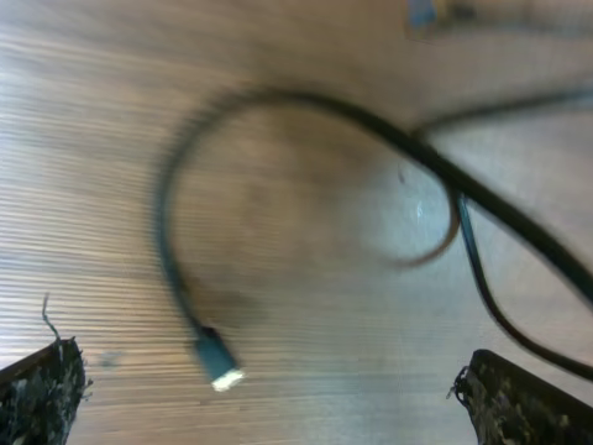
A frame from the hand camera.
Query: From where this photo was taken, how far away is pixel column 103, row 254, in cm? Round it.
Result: 17 cm.
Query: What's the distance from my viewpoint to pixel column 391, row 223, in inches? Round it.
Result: That's 8 in.
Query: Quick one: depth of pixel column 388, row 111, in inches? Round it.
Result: 8 in from the camera.
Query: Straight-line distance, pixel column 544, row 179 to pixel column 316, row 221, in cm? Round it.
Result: Estimated: 15 cm.
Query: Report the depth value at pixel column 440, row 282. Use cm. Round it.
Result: 24 cm.
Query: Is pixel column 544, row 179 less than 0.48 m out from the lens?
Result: yes
